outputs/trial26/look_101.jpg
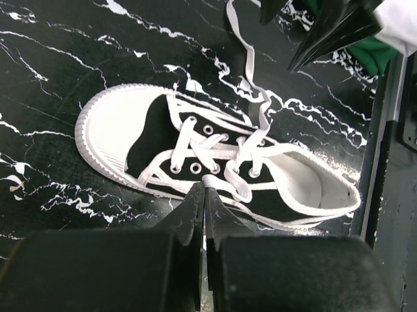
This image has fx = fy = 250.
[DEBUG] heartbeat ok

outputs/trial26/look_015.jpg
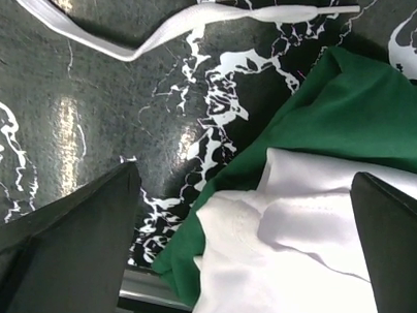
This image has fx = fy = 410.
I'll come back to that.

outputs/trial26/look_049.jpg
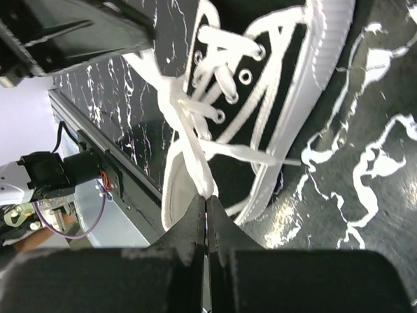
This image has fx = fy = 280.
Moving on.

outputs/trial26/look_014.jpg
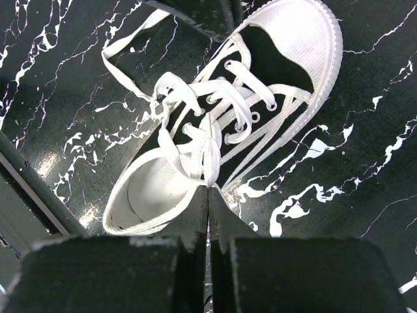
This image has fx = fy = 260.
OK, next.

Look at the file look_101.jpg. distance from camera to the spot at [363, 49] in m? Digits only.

0.353

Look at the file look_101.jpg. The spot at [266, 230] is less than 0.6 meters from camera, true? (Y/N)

Y

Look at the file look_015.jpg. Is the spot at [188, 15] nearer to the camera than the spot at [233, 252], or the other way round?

spot at [188, 15]

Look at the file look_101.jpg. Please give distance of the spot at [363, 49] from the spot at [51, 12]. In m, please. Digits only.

0.381

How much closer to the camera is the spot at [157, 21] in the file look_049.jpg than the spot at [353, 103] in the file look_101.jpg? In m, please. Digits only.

0.056

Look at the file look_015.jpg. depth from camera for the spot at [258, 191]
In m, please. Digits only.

0.201

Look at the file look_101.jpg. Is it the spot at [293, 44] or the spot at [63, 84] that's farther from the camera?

spot at [293, 44]

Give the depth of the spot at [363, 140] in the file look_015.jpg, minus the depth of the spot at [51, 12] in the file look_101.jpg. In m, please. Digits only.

-0.041

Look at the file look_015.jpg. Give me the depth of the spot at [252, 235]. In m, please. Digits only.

0.200

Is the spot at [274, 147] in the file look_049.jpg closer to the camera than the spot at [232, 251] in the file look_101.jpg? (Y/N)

N

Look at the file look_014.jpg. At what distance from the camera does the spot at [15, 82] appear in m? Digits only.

0.310

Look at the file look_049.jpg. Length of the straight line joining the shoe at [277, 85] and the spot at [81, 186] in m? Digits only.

0.789

